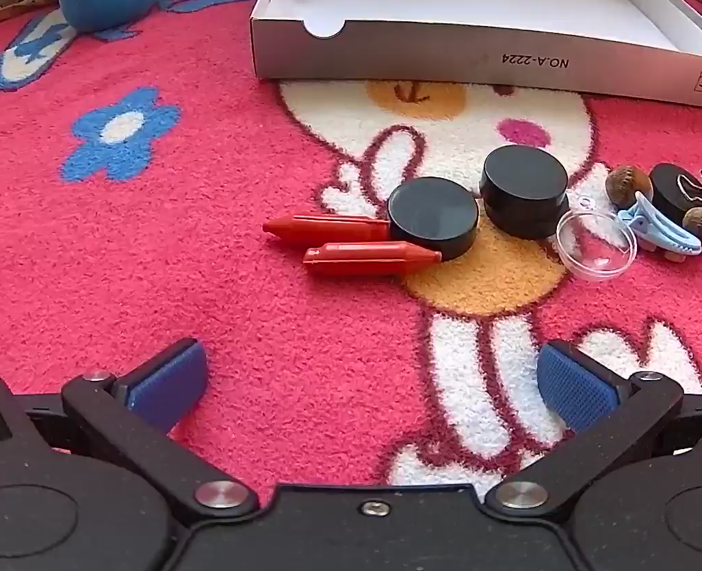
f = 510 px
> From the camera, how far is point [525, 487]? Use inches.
2.5
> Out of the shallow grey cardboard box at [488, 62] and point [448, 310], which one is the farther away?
shallow grey cardboard box at [488, 62]
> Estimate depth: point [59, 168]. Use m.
0.211
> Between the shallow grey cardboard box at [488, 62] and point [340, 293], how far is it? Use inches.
5.9
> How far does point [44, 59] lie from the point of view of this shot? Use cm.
28.6
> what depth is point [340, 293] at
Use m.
0.168
